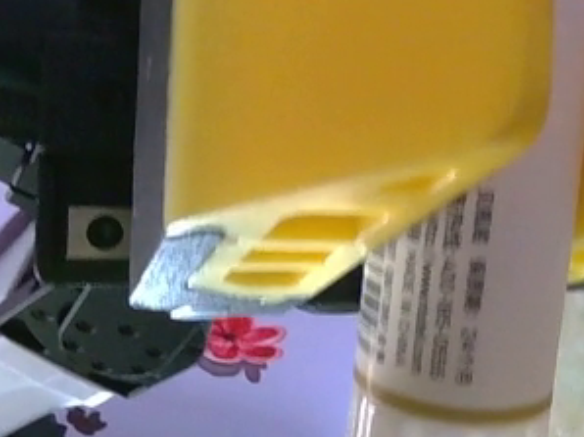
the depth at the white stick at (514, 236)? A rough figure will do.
8 centimeters
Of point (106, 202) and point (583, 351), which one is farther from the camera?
point (583, 351)
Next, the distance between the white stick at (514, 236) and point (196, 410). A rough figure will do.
82 centimeters
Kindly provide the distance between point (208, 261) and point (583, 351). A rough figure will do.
54 centimeters
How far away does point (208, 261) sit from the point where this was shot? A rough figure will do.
9 centimeters
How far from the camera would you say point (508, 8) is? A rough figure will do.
6 centimeters
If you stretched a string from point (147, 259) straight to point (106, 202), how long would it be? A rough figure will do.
5 centimeters
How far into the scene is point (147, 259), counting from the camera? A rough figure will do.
9 centimeters
